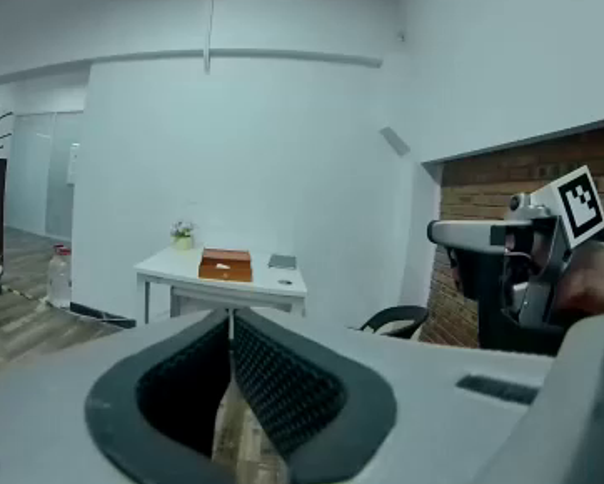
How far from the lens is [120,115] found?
1.39 meters

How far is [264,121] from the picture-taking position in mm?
1565

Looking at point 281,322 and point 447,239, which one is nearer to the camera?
point 281,322

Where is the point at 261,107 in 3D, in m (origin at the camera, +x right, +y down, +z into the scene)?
(-0.244, -0.909, 1.545)

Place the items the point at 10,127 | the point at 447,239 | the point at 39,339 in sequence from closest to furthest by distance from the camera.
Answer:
the point at 447,239
the point at 39,339
the point at 10,127

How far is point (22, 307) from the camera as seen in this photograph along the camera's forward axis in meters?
1.34

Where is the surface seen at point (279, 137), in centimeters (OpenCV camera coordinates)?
(-12.9, -69.4, 160.1)

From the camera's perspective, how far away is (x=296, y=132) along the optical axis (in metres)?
1.61

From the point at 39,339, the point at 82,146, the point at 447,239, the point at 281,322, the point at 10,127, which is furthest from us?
the point at 10,127

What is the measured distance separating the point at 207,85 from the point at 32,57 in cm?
190.8

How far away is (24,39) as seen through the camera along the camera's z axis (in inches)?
37.13

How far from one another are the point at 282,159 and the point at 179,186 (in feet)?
2.45

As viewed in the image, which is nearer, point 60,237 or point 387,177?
point 387,177

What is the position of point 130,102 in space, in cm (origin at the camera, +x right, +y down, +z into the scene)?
(-123.9, -102.2, 138.4)

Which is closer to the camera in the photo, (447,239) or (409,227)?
(447,239)

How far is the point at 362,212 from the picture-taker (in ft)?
5.81

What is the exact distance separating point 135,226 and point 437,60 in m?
2.30

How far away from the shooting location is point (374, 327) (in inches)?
62.94

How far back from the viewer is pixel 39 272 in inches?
76.75

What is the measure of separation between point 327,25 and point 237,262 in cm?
175.1

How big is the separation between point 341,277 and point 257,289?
0.84 meters

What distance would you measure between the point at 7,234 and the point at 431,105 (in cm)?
603.8

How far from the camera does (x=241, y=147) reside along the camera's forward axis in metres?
1.57
